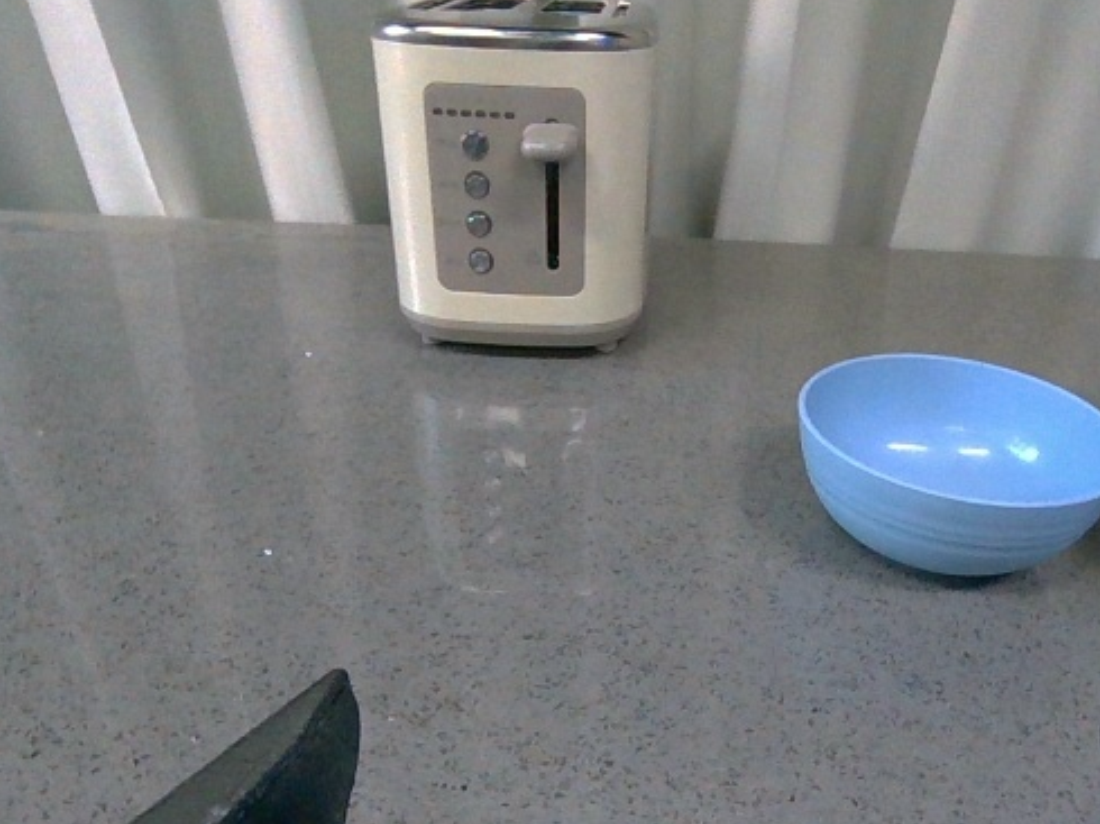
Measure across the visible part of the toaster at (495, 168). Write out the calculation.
Physical size ≈ 14.4 cm
Edges: (386, 166), (646, 172)
Size in the image = √((646 - 386)² + (172 - 166)²) = 260 px
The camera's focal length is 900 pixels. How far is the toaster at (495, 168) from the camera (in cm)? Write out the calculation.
Distance = focal length × physical size / size in the image = 900 × 14.4 / 260 = 49.8 cm
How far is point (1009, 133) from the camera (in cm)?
73.9
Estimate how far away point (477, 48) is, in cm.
45.5
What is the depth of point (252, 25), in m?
0.698
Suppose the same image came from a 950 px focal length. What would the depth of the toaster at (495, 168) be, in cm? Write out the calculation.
Distance = focal length × physical size / size in the image = 950 × 14.4 / 260 = 52.6 cm
